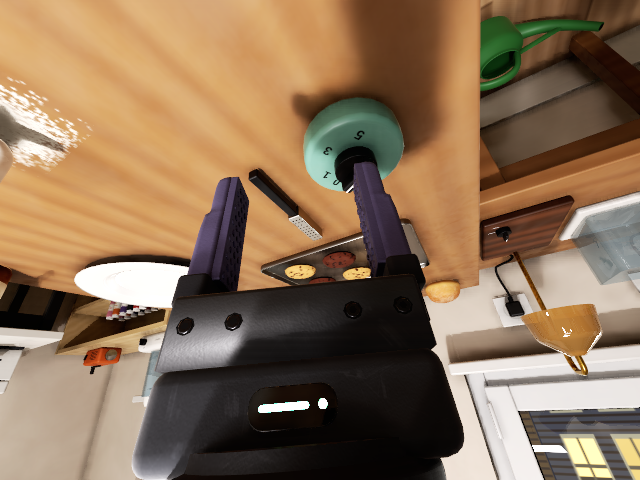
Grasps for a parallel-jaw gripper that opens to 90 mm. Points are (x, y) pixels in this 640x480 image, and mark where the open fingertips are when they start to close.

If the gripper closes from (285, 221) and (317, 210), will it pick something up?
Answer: Yes

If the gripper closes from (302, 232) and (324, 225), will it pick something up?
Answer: No

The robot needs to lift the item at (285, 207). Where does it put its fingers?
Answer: [[278, 211], [304, 201]]

